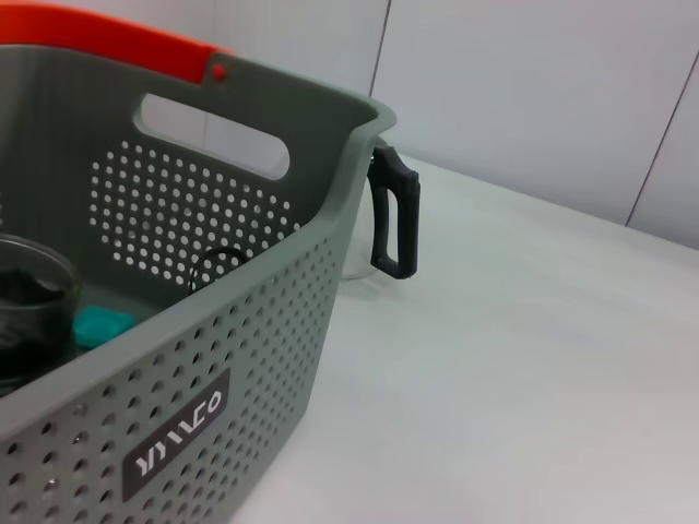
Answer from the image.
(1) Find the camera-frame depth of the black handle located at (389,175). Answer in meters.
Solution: about 0.540 meters
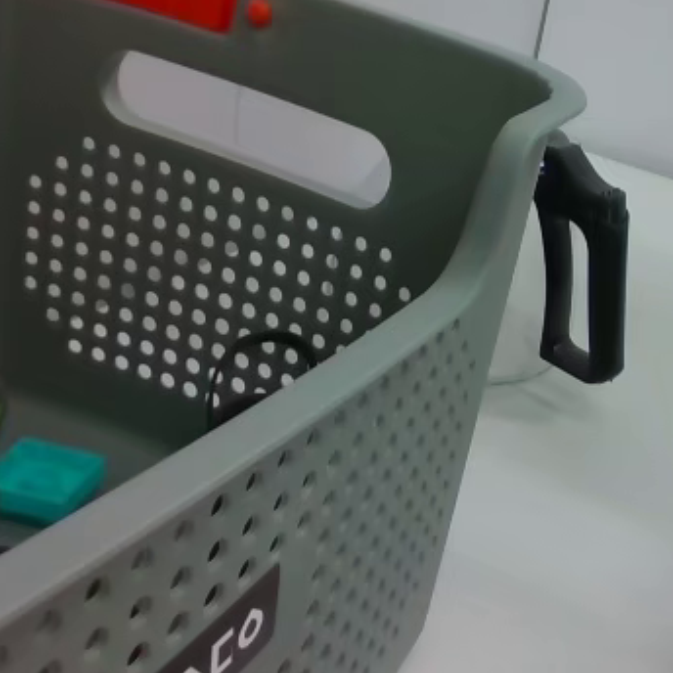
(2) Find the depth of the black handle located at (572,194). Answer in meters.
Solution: about 0.533 meters
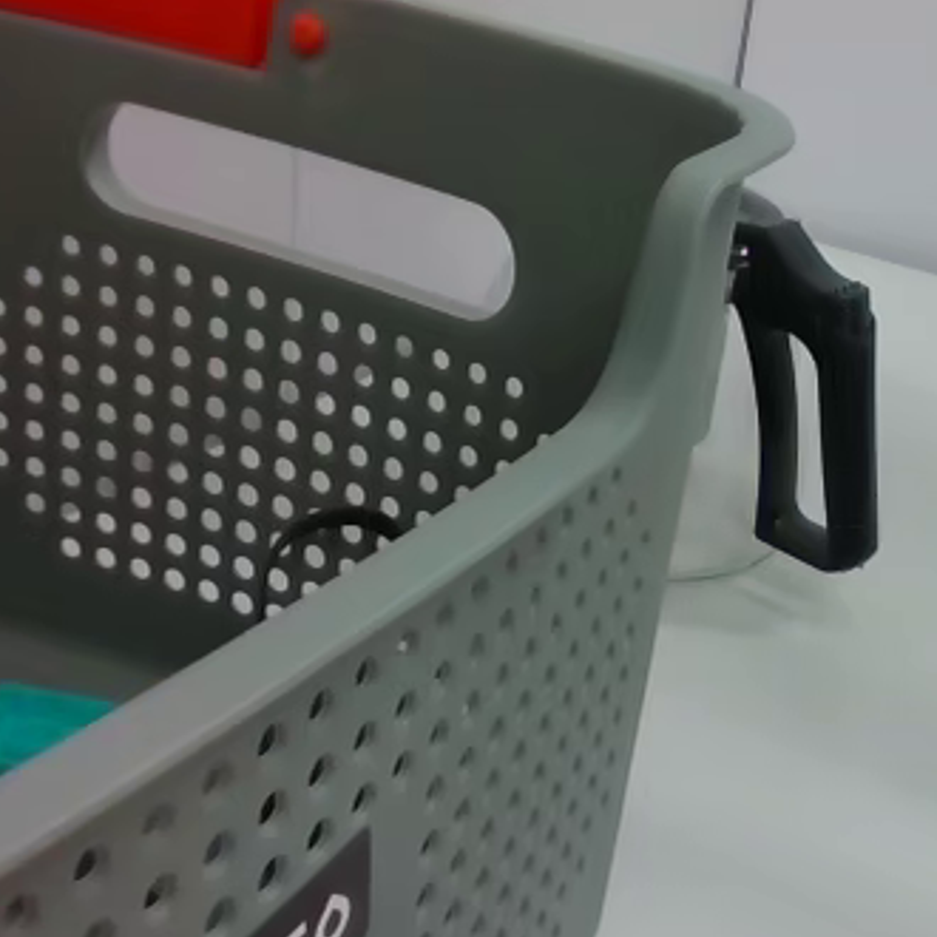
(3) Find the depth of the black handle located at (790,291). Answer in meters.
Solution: about 0.527 meters
